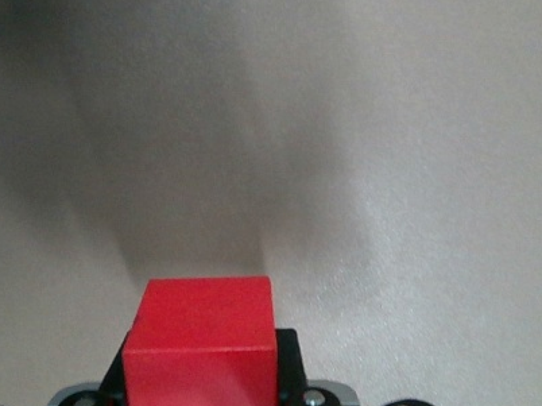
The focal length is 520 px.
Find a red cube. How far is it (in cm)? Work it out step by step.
Pixel: (198, 350)
Endpoints: (126, 376), (277, 372)
Size in pixels = sqrt((277 - 126)^2 + (376 - 372)^2) = 151 px
True size: about 3.5 cm
Distance from the camera = focal length * true size / size in pixels = 520 * 3.5 / 151 = 12.1 cm
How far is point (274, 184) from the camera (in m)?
0.191
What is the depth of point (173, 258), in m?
0.196
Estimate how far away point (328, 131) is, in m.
0.188
